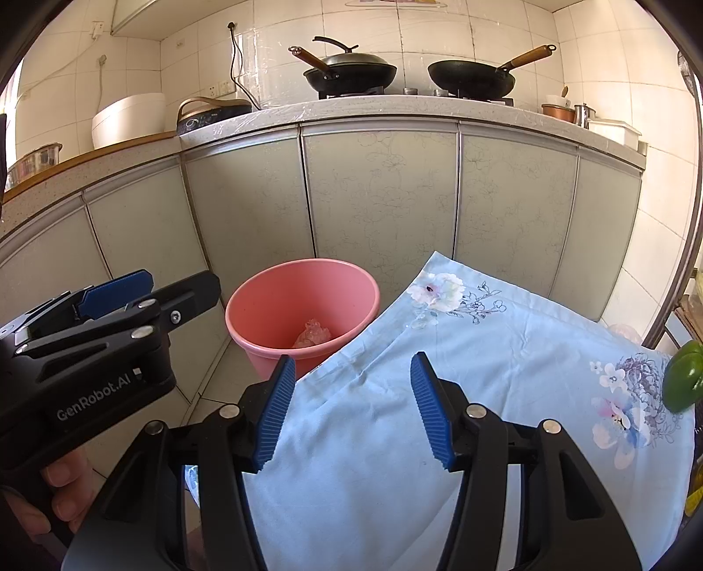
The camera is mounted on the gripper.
Q1. Depth-wise, which is further back, the surface at 532,440 or the tabletop at pixel 381,424?
A1. the tabletop at pixel 381,424

Q2. In the actual world, the surface at 233,90 is how far from the surface at 404,212?
A2. 1042 mm

Q3. From this vantage point, how far off is the surface at 236,72?
A3. 877 mm

Q4. depth of the surface at 443,473
A4. 174 mm

Q5. Is it the surface at 404,212 or the surface at 233,90 that's closer to the camera?
A5. the surface at 404,212

